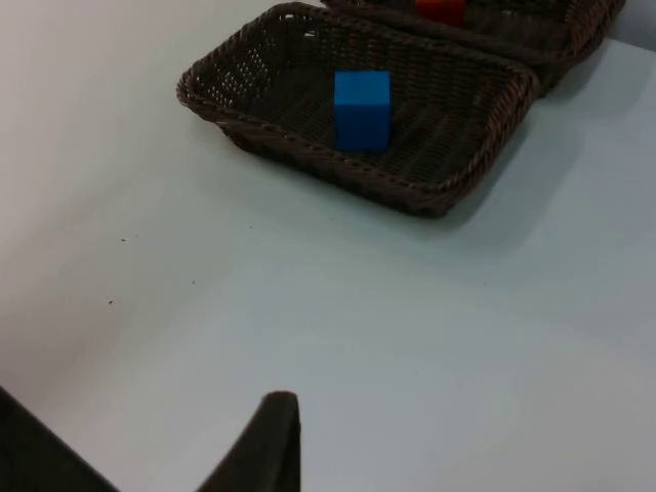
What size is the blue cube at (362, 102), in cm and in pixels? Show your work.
Actual size ≈ 6.9 cm
Opposite edges: (362, 71), (362, 150)
Size in the image = 150 - 71 = 79 px
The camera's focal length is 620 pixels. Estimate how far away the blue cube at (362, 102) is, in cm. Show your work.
Depth = focal length × actual size / size in the image = 620 × 6.9 / 79 = 54.2 cm
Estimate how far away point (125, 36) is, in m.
0.751
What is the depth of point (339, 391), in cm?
43.1
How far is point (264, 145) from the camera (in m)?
0.559
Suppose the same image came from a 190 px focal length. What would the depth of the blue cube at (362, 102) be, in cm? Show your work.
Depth = focal length × actual size / size in the image = 190 × 6.9 / 79 = 16.6 cm
